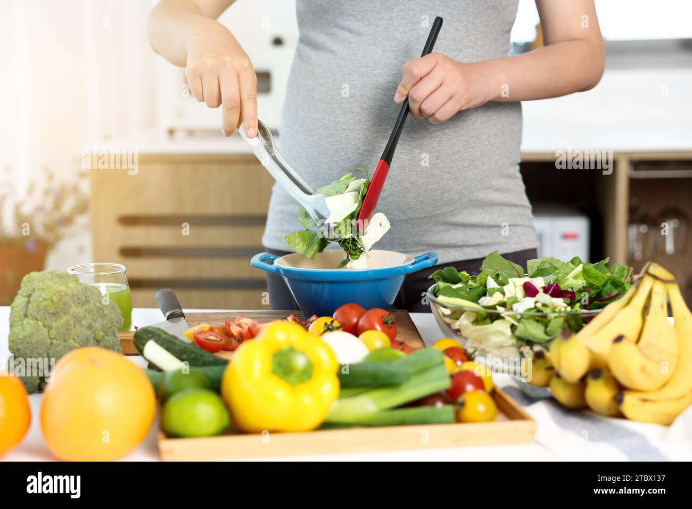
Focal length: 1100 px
Give the 3D distance separating the blue ceramic bowl at x=343, y=281 and the wooden tray at x=355, y=438.
0.36 m
Give the 3D distance separating the glass salad bowl at x=503, y=331 and the point at x=499, y=433.
0.18 m
Give the 3D distance separating the point at x=606, y=373 and the point at x=89, y=337.
0.57 m
